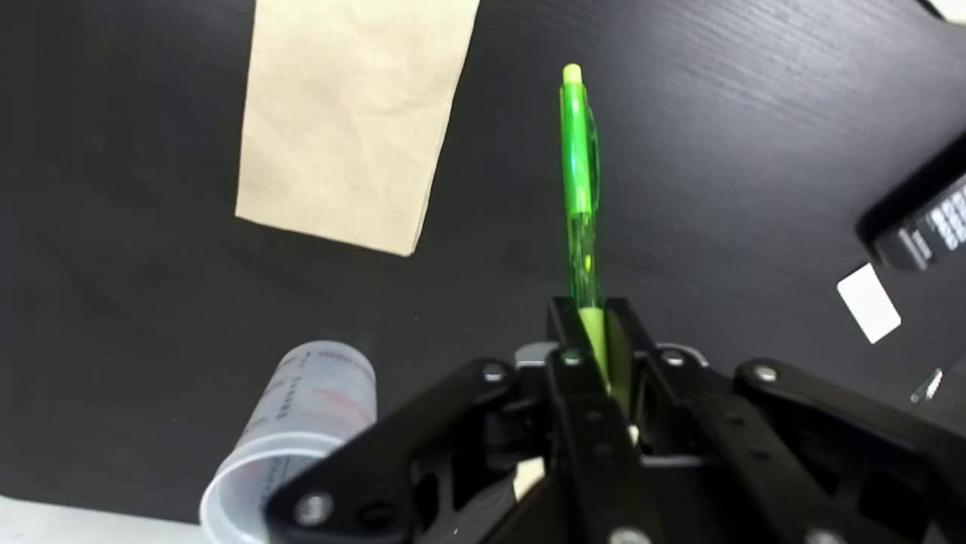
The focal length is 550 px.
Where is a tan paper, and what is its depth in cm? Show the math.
Pixel: (357, 59)
Endpoints: (247, 84), (445, 128)
Size in pixels = sqrt((445 - 247)^2 + (128 - 84)^2) = 203 px
Real size ≈ 10.6 cm
Depth = focal length * real size / size in pixels = 550 * 10.6 / 203 = 28.7 cm
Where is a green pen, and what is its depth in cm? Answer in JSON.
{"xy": [578, 131], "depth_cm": 18.2}
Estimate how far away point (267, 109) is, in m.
0.30
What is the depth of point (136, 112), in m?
0.29
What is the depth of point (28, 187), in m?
0.30
